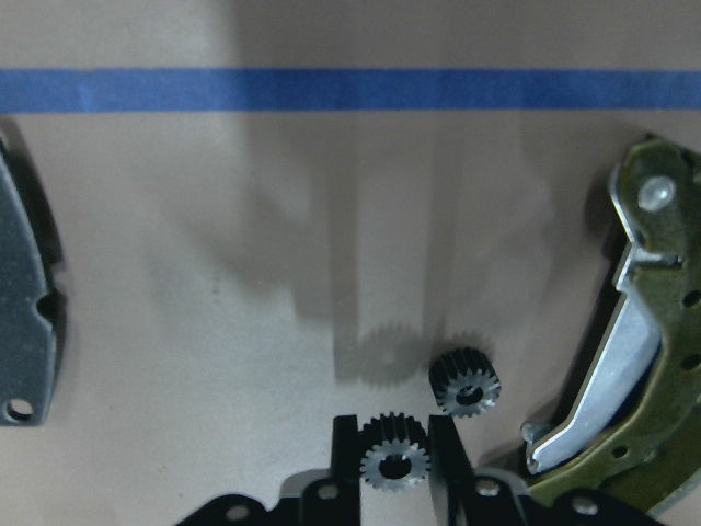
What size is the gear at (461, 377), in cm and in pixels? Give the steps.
Real size ≈ 2.3 cm
Edge pixels: (449, 353), (479, 413)
Size in the image = √((479 − 449)² + (413 − 353)²) = 67 px
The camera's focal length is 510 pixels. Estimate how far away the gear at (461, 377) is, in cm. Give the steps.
Depth = focal length × real size ÷ size in the image = 510 × 2.3 ÷ 67 = 17.5 cm
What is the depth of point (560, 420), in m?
0.192
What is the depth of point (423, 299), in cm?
15.8
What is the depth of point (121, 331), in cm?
15.1
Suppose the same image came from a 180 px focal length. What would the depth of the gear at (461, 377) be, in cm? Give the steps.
Depth = focal length × real size ÷ size in the image = 180 × 2.3 ÷ 67 = 6.2 cm
